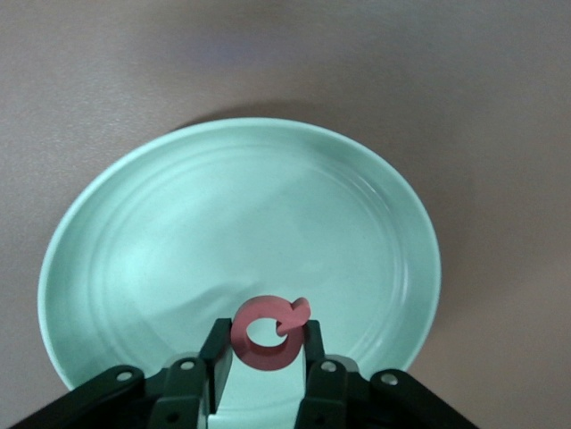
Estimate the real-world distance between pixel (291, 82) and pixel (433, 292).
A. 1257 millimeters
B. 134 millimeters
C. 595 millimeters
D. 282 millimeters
B. 134 millimeters
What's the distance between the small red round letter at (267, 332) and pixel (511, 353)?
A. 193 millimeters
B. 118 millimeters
A. 193 millimeters
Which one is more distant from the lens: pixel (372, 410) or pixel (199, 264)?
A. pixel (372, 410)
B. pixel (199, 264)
B. pixel (199, 264)
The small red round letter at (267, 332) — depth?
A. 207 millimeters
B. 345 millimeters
A. 207 millimeters
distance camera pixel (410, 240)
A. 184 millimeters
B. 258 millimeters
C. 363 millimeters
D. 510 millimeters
A. 184 millimeters
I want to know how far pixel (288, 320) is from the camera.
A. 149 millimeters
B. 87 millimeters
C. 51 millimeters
A. 149 millimeters
